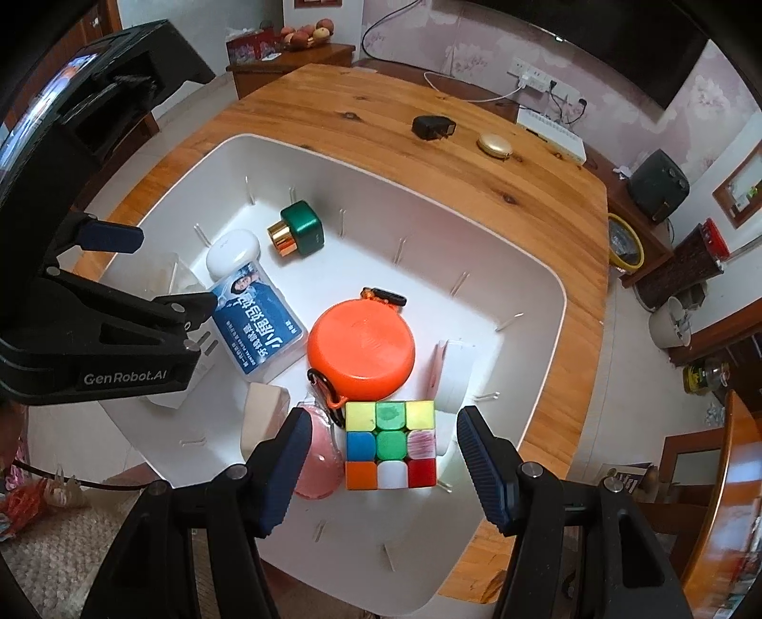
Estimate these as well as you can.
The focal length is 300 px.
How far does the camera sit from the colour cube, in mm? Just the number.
163

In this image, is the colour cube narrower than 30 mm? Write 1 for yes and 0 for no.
0

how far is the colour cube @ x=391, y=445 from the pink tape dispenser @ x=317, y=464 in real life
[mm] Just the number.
62

